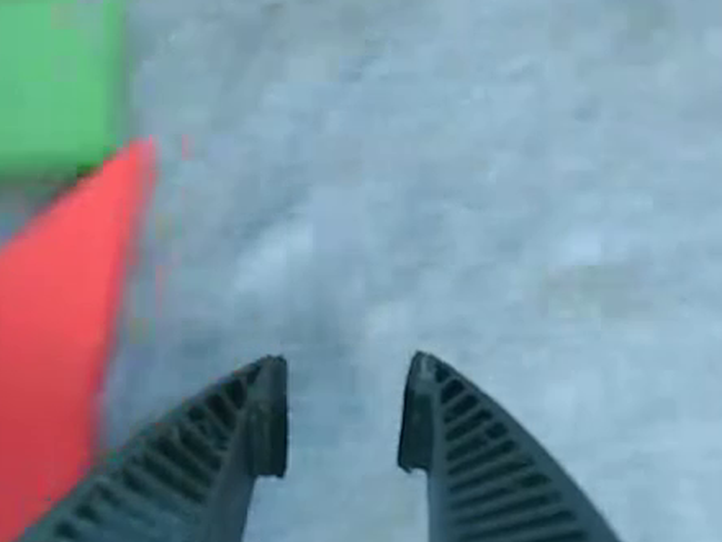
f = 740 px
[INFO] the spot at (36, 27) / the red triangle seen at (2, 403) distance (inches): 2.8
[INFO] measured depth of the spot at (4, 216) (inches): 5.7
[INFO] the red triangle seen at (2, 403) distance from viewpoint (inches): 5.2
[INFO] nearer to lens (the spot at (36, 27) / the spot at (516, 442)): spot at (516, 442)
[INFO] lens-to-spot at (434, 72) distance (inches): 5.9
